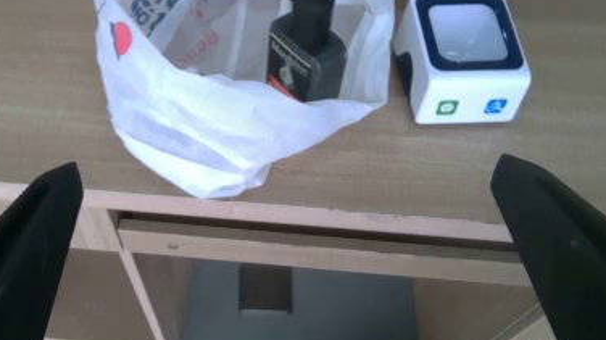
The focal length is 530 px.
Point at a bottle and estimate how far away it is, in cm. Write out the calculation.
Pixel: (305, 45)
Edges: (269, 40), (343, 46)
Span in the image = √((343 − 269)² + (46 − 40)²) = 74 px
True span ≈ 6.0 cm
Depth = focal length × true span / span in the image = 530 × 6.0 / 74 = 43.0 cm
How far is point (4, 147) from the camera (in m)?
0.473
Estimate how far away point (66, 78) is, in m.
0.522
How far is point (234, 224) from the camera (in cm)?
55.2
